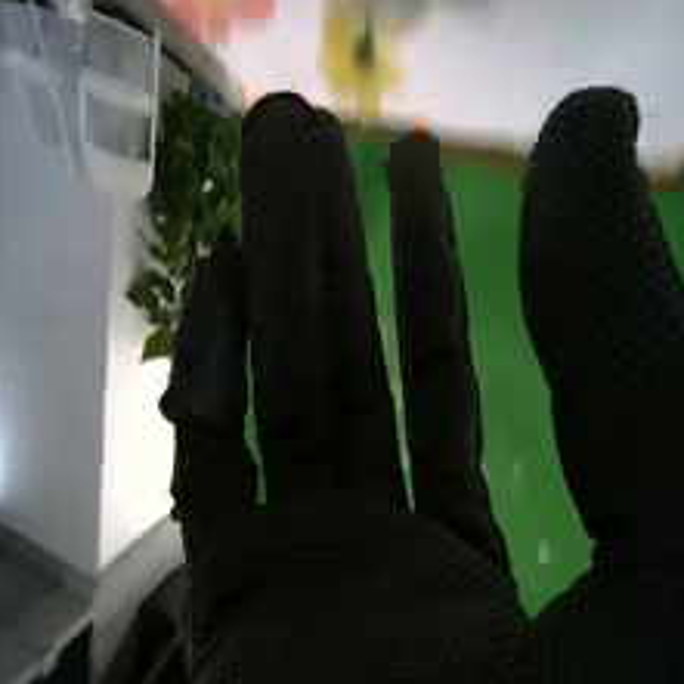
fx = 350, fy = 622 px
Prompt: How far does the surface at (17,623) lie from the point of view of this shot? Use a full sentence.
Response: The surface at (17,623) lies at roughly 240.2 cm from the camera.

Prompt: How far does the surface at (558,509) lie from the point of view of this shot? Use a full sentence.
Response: The surface at (558,509) lies at roughly 109.0 cm from the camera.

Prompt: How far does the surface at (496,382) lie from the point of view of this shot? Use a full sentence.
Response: The surface at (496,382) lies at roughly 111.8 cm from the camera.

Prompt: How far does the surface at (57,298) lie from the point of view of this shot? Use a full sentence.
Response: The surface at (57,298) lies at roughly 245.8 cm from the camera.

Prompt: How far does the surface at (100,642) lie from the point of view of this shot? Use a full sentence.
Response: The surface at (100,642) lies at roughly 266.1 cm from the camera.

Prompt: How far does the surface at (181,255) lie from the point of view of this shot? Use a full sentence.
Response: The surface at (181,255) lies at roughly 262.0 cm from the camera.

